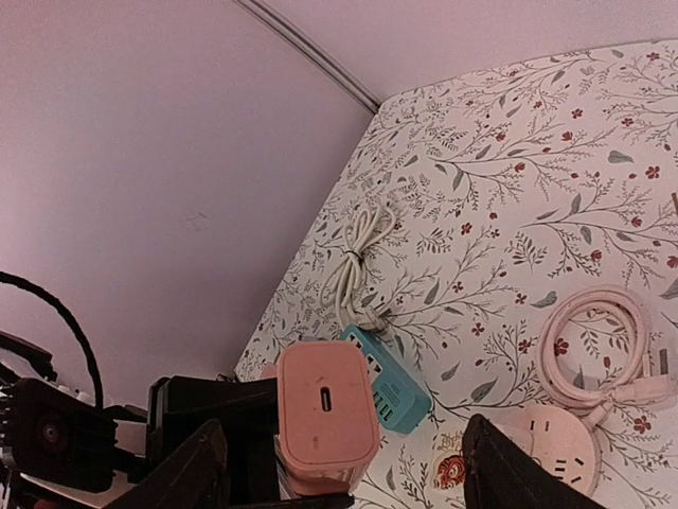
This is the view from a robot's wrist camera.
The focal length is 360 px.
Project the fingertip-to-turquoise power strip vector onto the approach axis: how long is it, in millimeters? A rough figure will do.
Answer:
182
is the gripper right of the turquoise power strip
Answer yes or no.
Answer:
no
